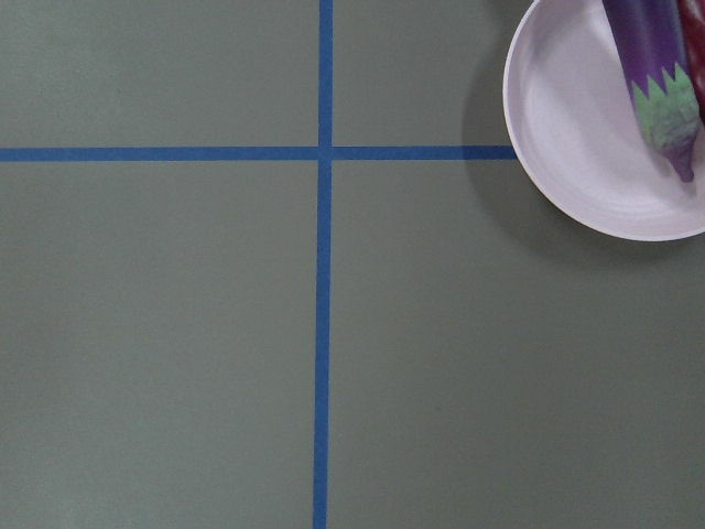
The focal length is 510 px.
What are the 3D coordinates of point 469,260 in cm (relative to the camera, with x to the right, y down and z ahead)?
(8.5, -0.4, 37.2)

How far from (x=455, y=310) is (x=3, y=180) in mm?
348

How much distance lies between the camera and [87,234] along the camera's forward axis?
37.7cm

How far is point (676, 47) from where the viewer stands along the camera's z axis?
323mm

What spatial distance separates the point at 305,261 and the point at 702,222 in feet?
0.898

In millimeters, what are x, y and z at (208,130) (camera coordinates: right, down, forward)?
(-106, -101, 378)

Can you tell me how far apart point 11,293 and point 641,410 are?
468mm

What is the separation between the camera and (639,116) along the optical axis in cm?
34.7

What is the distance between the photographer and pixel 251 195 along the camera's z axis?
37.6 centimetres

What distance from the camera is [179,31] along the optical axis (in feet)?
1.247

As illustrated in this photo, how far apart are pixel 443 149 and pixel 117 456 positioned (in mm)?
328

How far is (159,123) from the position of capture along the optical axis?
37.9 centimetres

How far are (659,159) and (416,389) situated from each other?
0.787ft

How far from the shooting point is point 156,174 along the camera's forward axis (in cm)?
37.8

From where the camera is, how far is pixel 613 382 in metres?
0.368

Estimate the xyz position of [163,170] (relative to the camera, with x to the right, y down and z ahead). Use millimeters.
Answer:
(-140, -71, 378)

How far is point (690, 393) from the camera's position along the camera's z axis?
366mm

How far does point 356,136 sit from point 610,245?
0.201m
